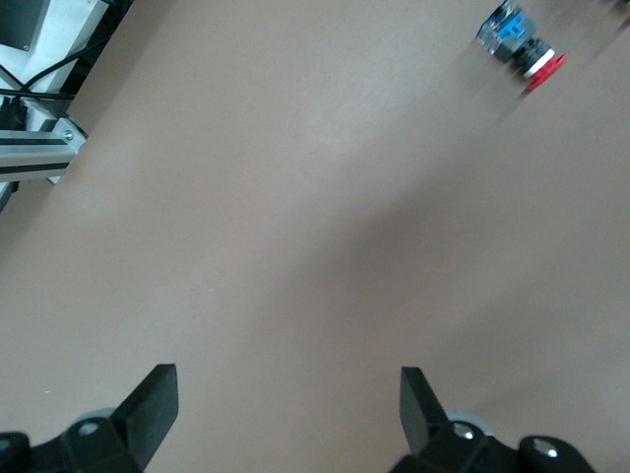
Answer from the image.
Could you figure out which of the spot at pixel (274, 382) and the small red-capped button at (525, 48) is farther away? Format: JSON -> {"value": "spot at pixel (274, 382)"}
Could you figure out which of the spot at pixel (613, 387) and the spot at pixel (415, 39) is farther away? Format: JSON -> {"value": "spot at pixel (613, 387)"}
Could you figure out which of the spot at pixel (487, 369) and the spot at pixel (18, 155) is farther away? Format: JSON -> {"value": "spot at pixel (487, 369)"}
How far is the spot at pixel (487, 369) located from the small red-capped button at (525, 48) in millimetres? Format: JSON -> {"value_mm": 351}
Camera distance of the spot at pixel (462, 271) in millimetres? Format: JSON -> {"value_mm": 434}
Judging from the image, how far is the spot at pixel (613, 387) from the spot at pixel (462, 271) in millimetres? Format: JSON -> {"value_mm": 229}
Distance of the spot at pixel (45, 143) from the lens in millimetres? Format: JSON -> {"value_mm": 426}
